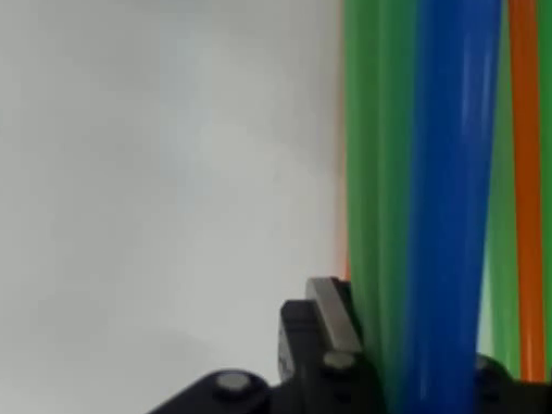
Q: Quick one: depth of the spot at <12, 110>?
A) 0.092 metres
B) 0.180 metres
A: B) 0.180 metres
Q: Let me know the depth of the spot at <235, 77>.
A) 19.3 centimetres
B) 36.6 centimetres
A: A) 19.3 centimetres
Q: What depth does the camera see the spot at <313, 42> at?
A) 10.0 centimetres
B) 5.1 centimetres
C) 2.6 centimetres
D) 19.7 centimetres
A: D) 19.7 centimetres
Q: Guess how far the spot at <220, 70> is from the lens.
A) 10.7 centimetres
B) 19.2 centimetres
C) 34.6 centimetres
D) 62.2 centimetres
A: B) 19.2 centimetres
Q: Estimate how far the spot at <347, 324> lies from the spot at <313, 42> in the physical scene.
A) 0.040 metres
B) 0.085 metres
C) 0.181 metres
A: B) 0.085 metres
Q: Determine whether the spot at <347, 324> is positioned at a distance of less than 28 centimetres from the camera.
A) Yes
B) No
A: A) Yes
